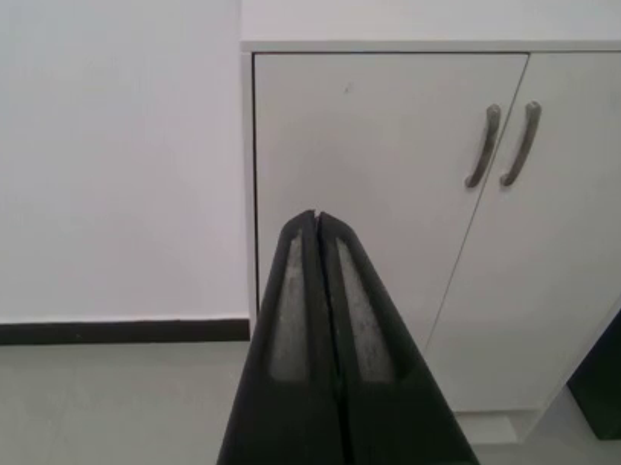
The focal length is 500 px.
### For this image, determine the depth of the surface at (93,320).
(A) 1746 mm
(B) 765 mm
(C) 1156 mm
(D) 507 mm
C

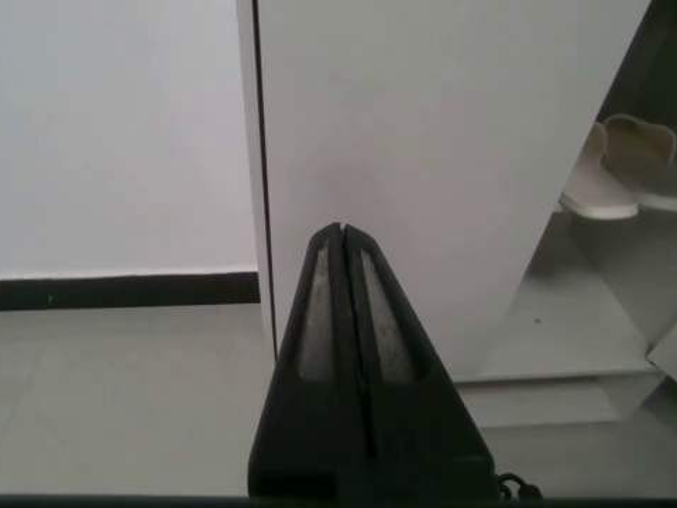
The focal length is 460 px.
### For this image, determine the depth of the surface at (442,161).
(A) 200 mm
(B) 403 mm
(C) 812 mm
B

